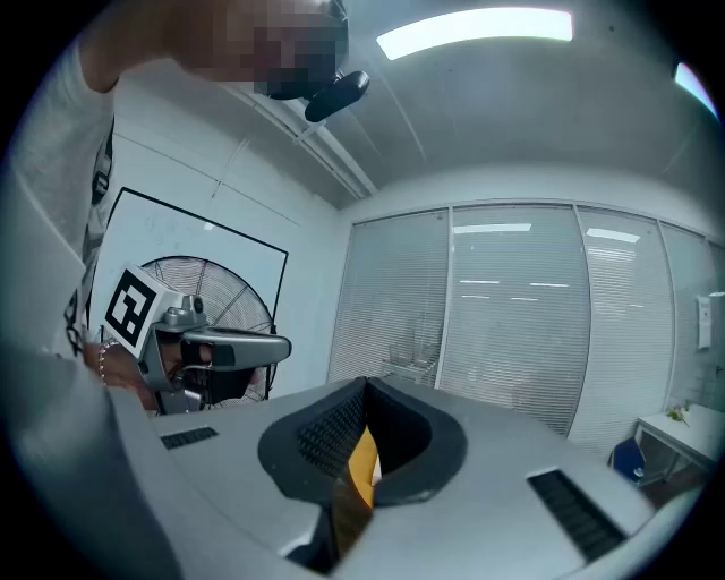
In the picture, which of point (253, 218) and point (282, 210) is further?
point (282, 210)

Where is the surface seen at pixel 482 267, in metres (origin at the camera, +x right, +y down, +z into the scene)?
(0.957, -0.173, 1.227)

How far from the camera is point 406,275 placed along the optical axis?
1.56 metres

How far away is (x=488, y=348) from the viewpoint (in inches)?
42.71

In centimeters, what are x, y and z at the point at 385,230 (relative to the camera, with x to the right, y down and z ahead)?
(23.0, -63.3, 177.9)

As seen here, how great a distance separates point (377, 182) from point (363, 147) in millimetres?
575

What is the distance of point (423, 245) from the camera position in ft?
5.03

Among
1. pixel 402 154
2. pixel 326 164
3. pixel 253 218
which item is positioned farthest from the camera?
pixel 402 154

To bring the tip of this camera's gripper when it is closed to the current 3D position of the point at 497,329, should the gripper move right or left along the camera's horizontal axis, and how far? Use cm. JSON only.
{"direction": "right", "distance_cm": 101.4}

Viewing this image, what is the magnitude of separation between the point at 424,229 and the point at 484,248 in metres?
0.58

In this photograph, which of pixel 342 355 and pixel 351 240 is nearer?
pixel 342 355

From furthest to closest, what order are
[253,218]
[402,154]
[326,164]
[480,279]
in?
[402,154] > [326,164] > [253,218] > [480,279]

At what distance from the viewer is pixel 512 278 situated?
3.564ft

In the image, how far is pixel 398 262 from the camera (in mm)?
1627

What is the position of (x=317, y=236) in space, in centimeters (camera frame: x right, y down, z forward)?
(-57.1, -64.9, 200.3)

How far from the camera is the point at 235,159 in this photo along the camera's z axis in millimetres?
1216

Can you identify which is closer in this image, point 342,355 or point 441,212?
point 441,212

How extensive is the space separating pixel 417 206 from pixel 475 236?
2.174ft

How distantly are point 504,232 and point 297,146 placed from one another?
252.6 centimetres

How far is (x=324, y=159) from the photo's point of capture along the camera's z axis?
1.56m

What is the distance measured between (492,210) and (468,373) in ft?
4.62

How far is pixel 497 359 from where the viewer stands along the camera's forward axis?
1031 mm

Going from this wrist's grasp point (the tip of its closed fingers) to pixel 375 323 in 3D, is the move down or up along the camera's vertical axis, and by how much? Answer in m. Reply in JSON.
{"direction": "down", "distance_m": 0.277}

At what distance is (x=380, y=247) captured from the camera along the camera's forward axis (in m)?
1.77

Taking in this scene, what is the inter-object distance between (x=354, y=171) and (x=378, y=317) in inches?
64.84

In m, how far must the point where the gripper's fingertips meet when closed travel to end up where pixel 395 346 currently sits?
1.46

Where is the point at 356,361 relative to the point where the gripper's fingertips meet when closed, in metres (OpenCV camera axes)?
(-0.074, 0.675, 1.520)
